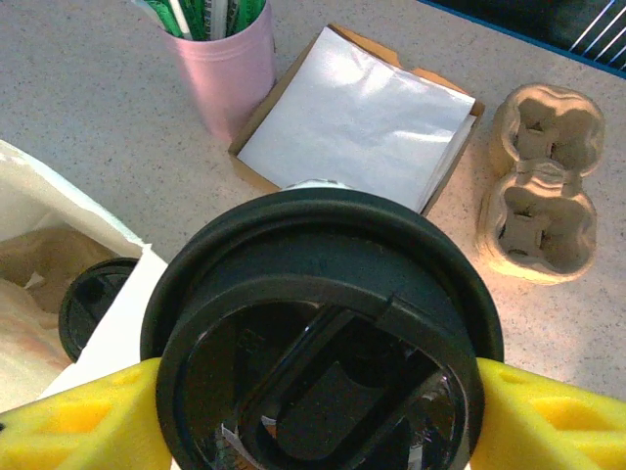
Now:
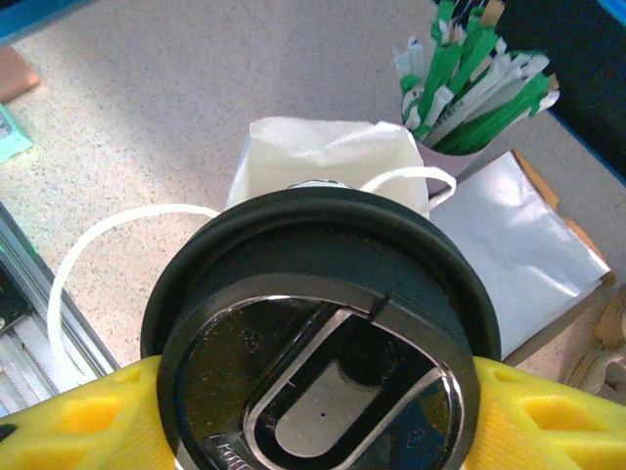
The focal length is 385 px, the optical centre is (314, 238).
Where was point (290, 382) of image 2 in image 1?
moved
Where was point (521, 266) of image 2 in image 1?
[387, 136]
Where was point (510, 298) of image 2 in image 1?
[388, 173]
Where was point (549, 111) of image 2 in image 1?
out of view
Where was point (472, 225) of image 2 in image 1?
[322, 118]
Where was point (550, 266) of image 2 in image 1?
[415, 123]
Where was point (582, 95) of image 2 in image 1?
out of view
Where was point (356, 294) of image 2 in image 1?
moved
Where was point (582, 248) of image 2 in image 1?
[440, 90]
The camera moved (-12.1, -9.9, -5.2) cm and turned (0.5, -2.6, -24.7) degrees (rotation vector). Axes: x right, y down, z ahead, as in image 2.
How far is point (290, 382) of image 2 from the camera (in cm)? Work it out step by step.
In image 1: it moved, so can't triangulate
Depth ~ 7.9 cm
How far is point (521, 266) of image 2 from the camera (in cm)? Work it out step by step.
In image 1: (387, 136)
Lens distortion: small
With the camera's turn undone = (387, 136) rotated by (-0.5, 2.6, 24.7) degrees = (440, 182)
Shift in y = 182 - 266 = -84 px
Pixels from centre = 182 - 238 = -56 px
Depth = (focal length * move down - pixels from centre * move ahead) / shift = (385 * (-9.9) - (-56) * (-5.2)) / (-84) = (-3811.5 - 291.2) / (-84) = -4102.7 / (-84) = 48.8 cm
